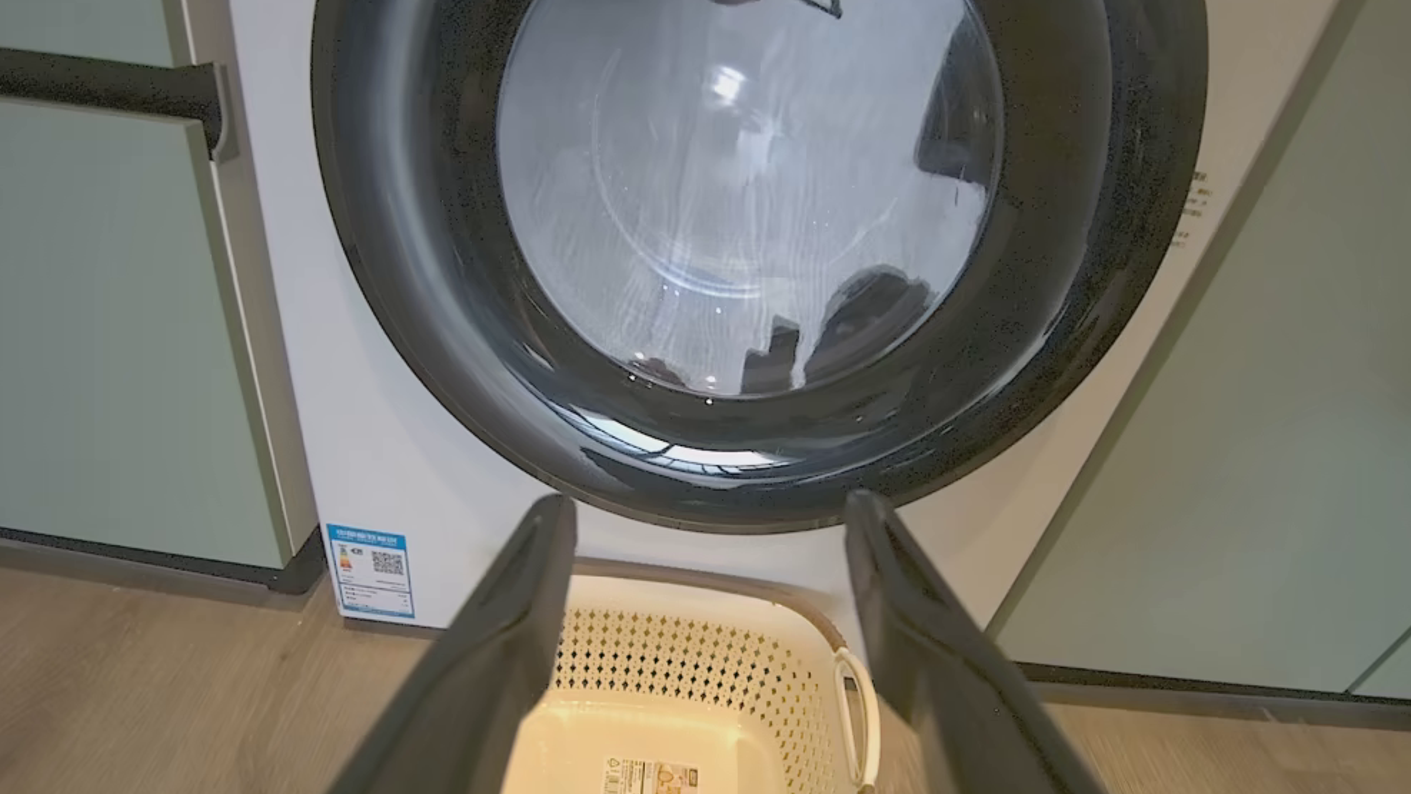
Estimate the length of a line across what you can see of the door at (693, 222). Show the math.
Physical span ~ 48.5 cm
Endpoints: (333, 222), (1175, 222)
Span in pixels = 1175 - 333 = 842 px
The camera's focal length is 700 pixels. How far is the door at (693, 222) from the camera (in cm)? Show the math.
Depth = focal length * physical span / span in pixels = 700 * 48.5 / 842 = 40.3 cm
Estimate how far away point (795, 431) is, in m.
0.49
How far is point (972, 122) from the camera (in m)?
0.39
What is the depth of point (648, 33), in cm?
39.2
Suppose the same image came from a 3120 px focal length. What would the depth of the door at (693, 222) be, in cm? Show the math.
Depth = focal length * physical span / span in pixels = 3120 * 48.5 / 842 = 179.7 cm
